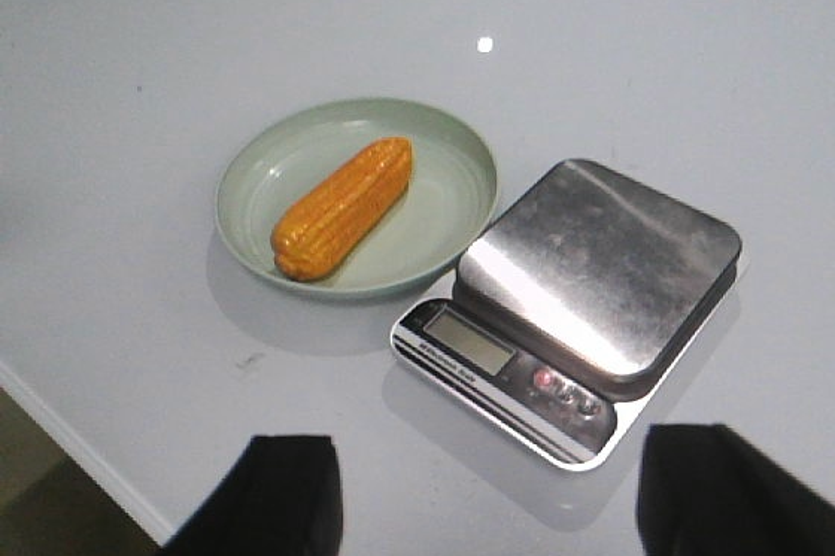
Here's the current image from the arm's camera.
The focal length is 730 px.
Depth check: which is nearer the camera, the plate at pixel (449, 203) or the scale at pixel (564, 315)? The scale.
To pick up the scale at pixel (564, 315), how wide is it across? 0.139 metres.
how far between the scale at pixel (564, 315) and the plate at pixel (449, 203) 0.150 metres.
